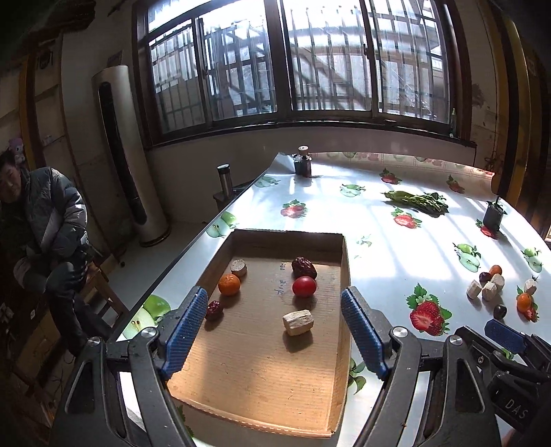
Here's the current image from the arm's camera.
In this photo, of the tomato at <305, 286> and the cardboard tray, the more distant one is the tomato.
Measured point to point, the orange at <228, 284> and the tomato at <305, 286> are 4 inches apart.
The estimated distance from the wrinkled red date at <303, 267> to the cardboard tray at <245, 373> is 7 inches.
